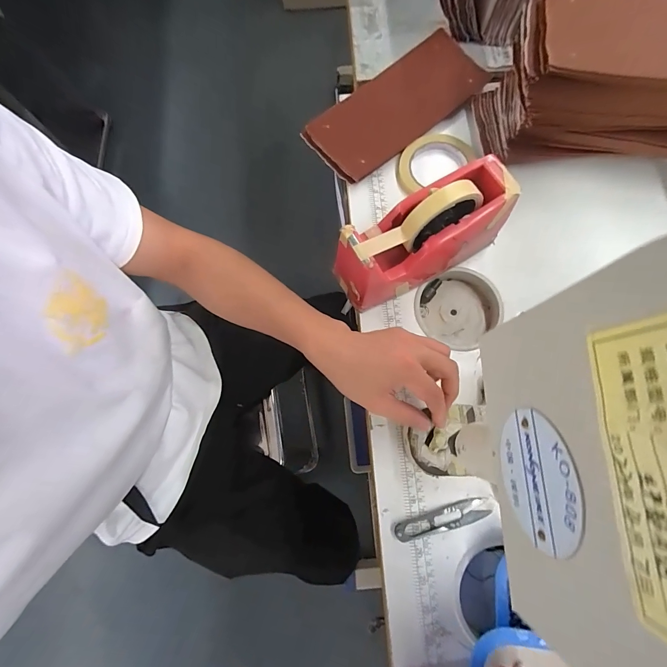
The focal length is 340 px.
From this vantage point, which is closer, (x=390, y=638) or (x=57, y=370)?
(x=57, y=370)

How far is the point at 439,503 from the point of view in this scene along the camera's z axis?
1.203 feet

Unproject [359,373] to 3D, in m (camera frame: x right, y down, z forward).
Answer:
(0.025, 0.038, 0.325)

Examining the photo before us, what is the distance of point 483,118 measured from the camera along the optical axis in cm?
46.1

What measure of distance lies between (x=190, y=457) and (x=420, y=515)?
0.33 m

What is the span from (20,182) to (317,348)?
258 millimetres

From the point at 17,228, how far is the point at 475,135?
509 millimetres

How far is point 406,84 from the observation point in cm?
48.7

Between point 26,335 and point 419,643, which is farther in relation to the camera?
point 419,643

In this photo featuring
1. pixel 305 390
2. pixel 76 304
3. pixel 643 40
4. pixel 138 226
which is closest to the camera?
pixel 76 304

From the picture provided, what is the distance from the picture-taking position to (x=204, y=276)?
386 millimetres

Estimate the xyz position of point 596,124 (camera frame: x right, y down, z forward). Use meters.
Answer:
(0.287, -0.228, 0.369)

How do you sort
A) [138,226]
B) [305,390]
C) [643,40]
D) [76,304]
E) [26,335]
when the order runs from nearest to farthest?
[26,335] < [76,304] < [138,226] < [643,40] < [305,390]

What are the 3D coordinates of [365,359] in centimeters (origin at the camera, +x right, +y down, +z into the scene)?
(3.1, 2.5, 32.1)

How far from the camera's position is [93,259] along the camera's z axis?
292mm

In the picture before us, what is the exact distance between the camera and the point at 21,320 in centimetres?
23.4

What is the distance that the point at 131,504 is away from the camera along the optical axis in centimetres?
43.6

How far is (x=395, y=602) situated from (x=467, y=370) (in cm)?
25.8

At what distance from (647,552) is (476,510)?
31.9cm

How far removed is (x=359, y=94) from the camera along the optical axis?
48.6 cm

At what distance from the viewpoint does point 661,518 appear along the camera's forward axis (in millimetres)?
81

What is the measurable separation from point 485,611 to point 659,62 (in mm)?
650

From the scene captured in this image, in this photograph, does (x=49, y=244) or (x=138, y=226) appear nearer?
(x=49, y=244)
